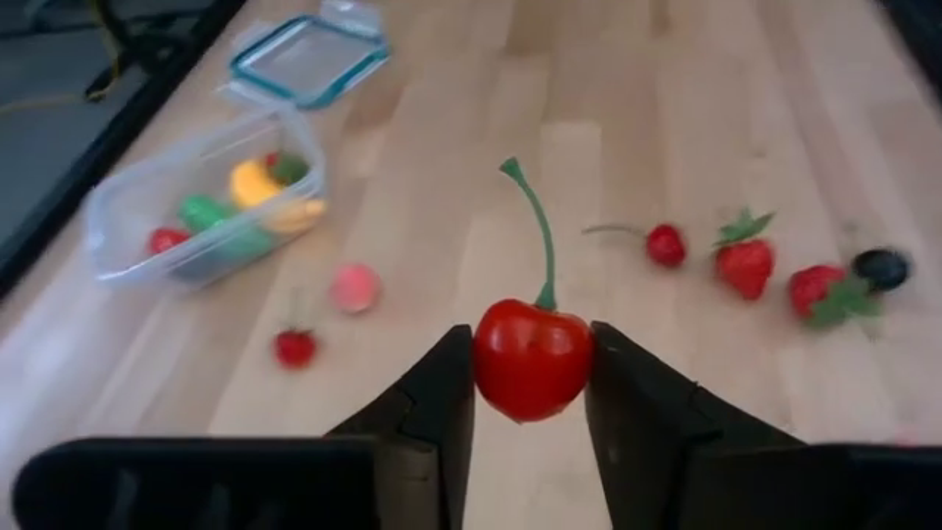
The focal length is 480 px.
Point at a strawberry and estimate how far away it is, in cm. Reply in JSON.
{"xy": [744, 255], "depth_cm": 26.9}
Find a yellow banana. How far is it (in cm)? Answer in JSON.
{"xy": [253, 189], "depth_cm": 36.4}
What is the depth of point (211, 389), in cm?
30.7
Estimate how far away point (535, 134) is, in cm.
39.8
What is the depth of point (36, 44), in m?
2.768
